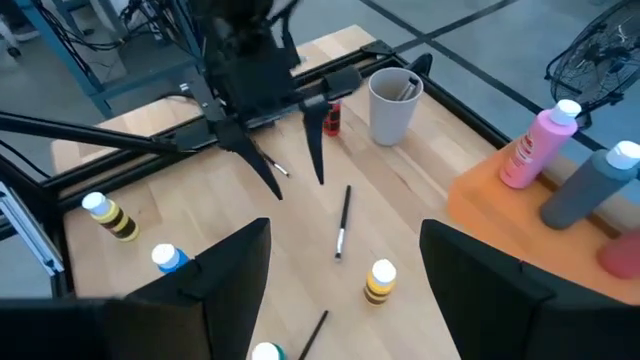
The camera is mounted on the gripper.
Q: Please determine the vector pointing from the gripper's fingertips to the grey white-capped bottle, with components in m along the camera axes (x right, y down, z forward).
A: (0.343, -0.026, 0.285)
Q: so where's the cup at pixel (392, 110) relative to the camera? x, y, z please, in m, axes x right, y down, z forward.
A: (0.119, -0.107, 0.519)
